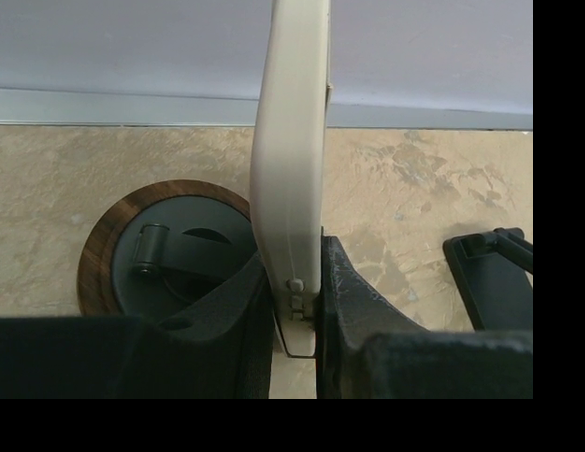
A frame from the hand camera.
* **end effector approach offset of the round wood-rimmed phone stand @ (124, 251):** 0.7 centimetres
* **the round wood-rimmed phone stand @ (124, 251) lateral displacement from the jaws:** left 7.5 centimetres
